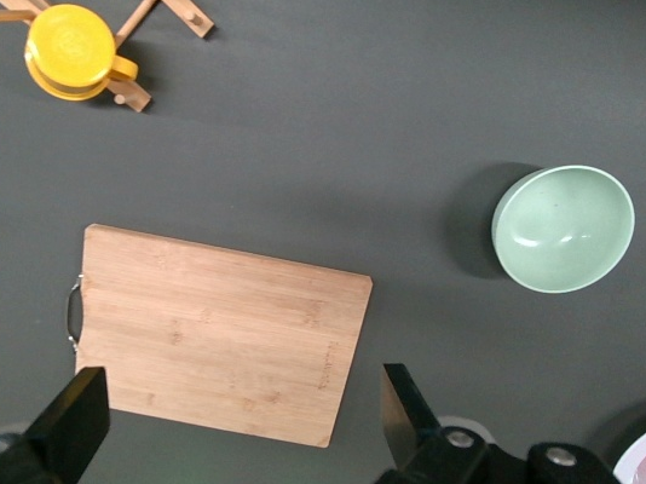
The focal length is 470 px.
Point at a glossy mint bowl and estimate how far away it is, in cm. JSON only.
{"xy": [564, 222], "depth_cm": 50.9}
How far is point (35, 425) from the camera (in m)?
0.117
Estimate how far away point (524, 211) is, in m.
0.510
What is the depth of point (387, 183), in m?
0.514
